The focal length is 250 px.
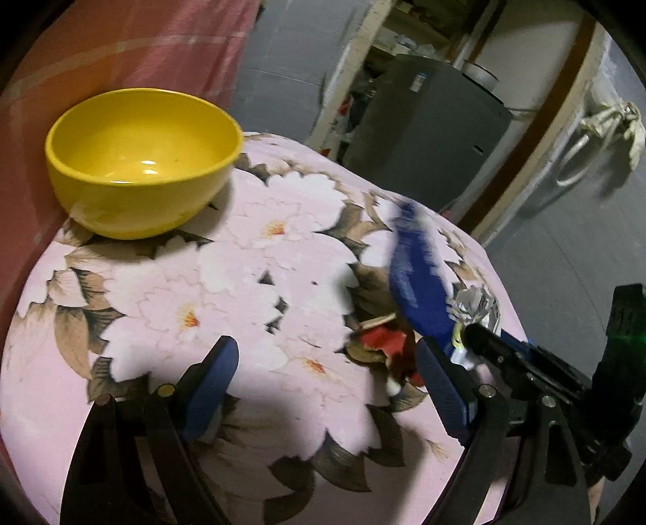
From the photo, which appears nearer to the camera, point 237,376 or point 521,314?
point 237,376

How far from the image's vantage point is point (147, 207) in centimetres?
9.3

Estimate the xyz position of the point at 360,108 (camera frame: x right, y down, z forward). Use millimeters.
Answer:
(218, -982, 1242)

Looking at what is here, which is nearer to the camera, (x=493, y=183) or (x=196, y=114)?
(x=196, y=114)

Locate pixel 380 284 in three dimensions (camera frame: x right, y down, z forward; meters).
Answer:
(0.041, 0.009, 0.179)

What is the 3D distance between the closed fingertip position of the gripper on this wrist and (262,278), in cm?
5.3

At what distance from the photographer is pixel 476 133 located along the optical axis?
837 millimetres

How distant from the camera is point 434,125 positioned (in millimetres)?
816

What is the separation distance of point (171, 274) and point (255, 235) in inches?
2.54

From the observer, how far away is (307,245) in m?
0.174

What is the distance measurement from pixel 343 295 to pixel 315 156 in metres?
0.162

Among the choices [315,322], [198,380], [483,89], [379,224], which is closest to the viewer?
[198,380]

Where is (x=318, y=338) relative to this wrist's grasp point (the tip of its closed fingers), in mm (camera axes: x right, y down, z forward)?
(-3, 4, 11)

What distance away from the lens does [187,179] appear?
3.80 inches

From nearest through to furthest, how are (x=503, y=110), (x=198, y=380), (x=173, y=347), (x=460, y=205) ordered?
(x=198, y=380), (x=173, y=347), (x=503, y=110), (x=460, y=205)

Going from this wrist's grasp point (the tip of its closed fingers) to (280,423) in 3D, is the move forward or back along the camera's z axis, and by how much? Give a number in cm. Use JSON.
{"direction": "back", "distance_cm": 3.4}

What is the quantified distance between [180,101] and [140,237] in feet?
0.406

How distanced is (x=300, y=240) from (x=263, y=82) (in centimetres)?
47.7

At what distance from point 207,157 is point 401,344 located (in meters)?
0.192

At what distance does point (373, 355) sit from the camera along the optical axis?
0.144 meters

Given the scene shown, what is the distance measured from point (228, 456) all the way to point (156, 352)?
2.27 inches

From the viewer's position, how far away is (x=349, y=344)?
0.147 m

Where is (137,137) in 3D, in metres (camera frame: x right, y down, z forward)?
(-0.156, -0.113, 0.140)

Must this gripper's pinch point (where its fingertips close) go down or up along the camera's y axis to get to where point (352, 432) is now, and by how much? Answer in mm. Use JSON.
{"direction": "down", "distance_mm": 46}

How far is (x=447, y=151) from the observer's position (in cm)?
91.2

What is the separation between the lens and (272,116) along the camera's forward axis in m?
0.485

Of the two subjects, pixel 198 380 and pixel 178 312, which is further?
pixel 178 312
